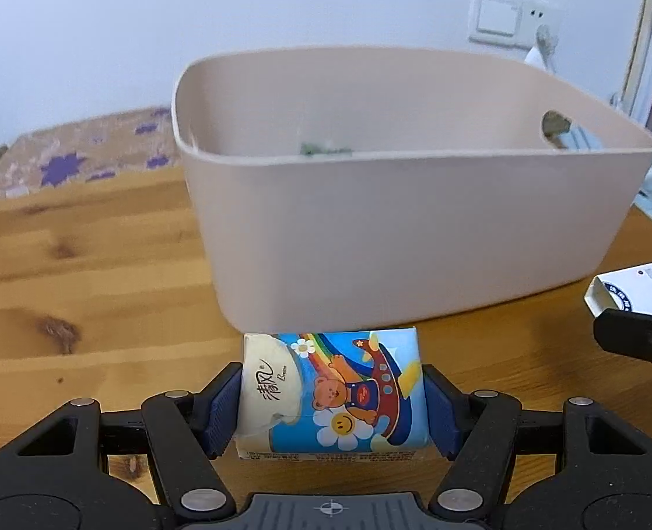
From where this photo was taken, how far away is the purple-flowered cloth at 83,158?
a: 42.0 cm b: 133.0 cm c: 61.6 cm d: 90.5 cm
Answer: a
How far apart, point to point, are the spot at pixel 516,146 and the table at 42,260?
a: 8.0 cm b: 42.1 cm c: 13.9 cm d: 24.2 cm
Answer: b
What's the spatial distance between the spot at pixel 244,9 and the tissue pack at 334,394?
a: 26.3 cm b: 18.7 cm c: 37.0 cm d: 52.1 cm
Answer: d
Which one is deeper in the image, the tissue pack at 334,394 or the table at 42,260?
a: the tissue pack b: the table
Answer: b
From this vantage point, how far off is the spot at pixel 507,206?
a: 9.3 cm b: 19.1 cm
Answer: b
